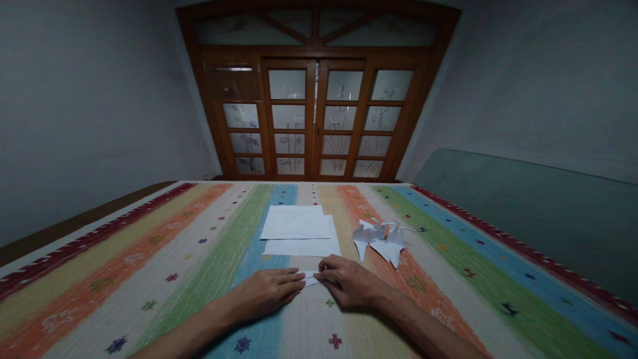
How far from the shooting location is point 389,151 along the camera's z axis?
7.986ft

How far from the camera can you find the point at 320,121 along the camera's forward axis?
2070 millimetres

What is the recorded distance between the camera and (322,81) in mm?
1783

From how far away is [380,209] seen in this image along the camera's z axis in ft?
2.260

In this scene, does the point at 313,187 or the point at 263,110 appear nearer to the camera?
the point at 313,187

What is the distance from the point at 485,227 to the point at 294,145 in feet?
6.642

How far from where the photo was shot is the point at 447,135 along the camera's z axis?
1.750 m

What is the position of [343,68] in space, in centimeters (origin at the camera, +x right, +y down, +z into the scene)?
(24.1, -148.5, 166.4)

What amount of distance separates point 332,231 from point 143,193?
3.143 feet

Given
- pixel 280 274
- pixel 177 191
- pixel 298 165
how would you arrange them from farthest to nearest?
1. pixel 298 165
2. pixel 177 191
3. pixel 280 274

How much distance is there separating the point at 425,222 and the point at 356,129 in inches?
72.62

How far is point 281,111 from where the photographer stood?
194.1 cm

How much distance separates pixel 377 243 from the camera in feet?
1.579

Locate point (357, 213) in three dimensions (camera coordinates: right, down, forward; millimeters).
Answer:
(148, 176, 644)

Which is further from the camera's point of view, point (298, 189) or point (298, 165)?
point (298, 165)

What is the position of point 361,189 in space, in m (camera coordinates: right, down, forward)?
(0.224, 0.070, 0.880)

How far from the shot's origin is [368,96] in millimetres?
1882

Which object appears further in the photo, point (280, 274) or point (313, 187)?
point (313, 187)

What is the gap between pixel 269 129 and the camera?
2.052 metres

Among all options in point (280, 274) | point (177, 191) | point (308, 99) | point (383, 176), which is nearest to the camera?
point (280, 274)

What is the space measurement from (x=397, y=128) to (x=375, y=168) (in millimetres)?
776

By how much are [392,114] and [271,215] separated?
2217 millimetres

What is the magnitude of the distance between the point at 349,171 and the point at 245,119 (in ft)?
5.621
